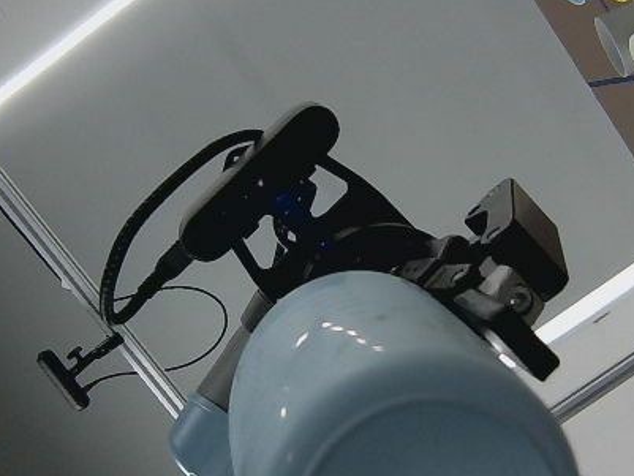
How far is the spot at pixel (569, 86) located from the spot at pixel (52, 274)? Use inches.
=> Roughly 70.9 inches in a straight line.
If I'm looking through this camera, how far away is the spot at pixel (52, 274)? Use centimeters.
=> Its depth is about 128.4 centimeters.
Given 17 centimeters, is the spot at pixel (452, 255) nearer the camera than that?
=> nope
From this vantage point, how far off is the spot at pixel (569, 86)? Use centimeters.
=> The depth is 240.0 centimeters.
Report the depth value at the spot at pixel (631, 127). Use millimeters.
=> Around 1198 millimeters.
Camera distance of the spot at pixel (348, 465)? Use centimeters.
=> Estimated at 12.4 centimeters.
